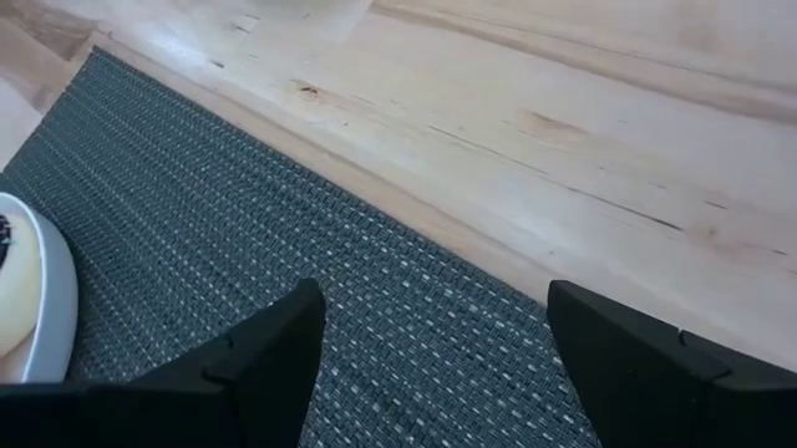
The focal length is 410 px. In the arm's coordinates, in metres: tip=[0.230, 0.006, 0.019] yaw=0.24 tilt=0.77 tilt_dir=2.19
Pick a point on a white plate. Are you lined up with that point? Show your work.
White plate: at (34, 362)
Going straight down, the gripper lands at: (466, 312)
Error right in the image ~ -0.186 m
Error up in the image ~ -0.016 m
Image right, in the arm's axes = (cos(yaw), sin(yaw)) = (cos(0.24), sin(0.24)) = (0.971, 0.238)
Image up, in the arm's axes = (-sin(yaw), cos(yaw)) = (-0.238, 0.971)
Move = error right * image right + error up * image up = -0.186 * (0.971, 0.238) + (-0.016) * (-0.238, 0.971) = (-0.177, -0.060) m
Goal = tip + move = (0.230, 0.006) + (-0.177, -0.060) = (0.053, -0.054) m
Length of the move = sqrt((-0.177)**2 + (-0.060)**2) = 0.187 m
Lined up (within 0.02 m)? 0.187 >= 0.02, so no
